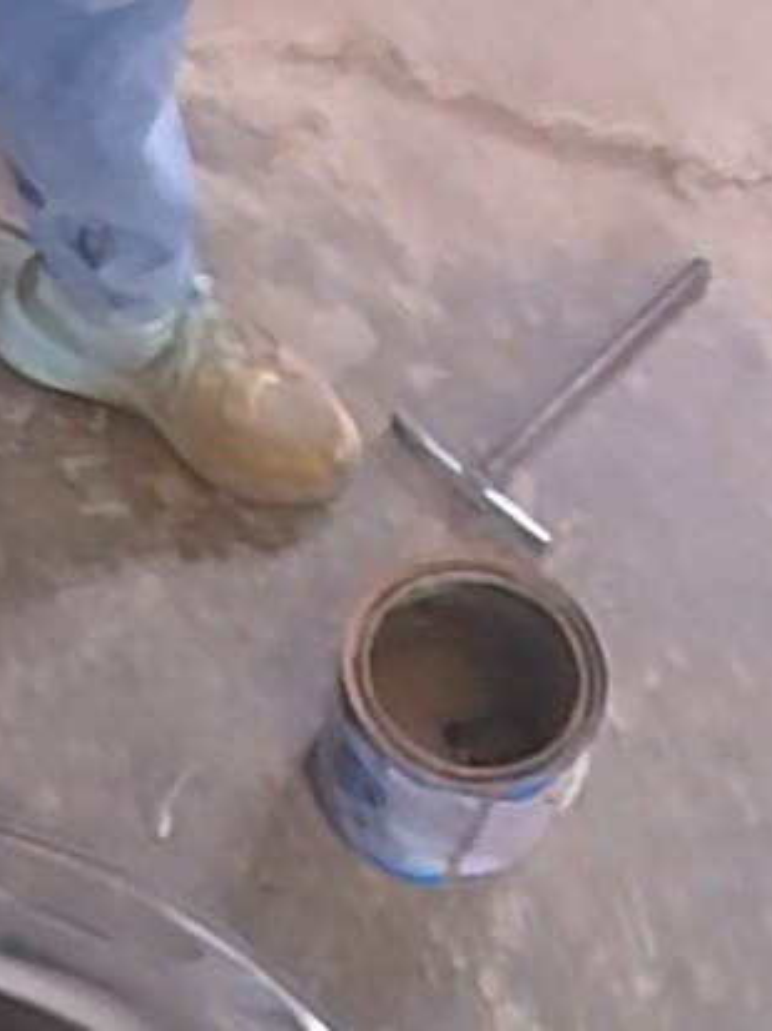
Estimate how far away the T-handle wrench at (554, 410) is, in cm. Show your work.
Opposite edges: (393, 436), (712, 269)
Actual span across the view ≈ 27.6 cm
Span in pixels = √((712 - 393)² + (436 - 269)²) = 360 px
Focal length ≈ 1760 px
Depth = focal length × actual span / span in pixels = 1760 × 27.6 / 360 = 134.9 cm
